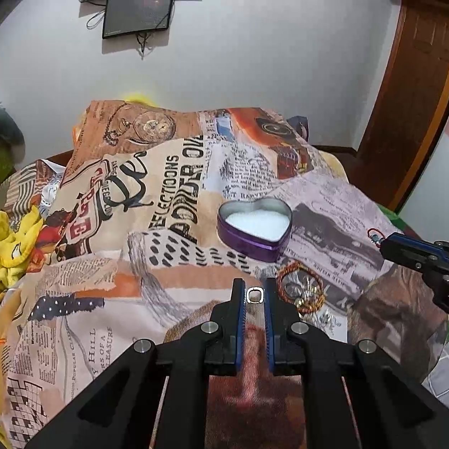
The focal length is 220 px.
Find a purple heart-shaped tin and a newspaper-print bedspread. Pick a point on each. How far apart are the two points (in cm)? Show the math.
Purple heart-shaped tin: at (260, 248), depth ≈ 25.4 cm
Newspaper-print bedspread: at (131, 260), depth ≈ 18.2 cm
Difference in the image plane ≈ 12.3 cm
Depth difference = 25.4 − 18.2 = 7.2 cm
Straight-line distance = √(difference in the image plane² + depth difference²) = √(12.3² + 7.2²) = 14.3 cm
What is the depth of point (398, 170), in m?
1.612
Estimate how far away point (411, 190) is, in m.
1.057
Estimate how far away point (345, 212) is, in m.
0.364
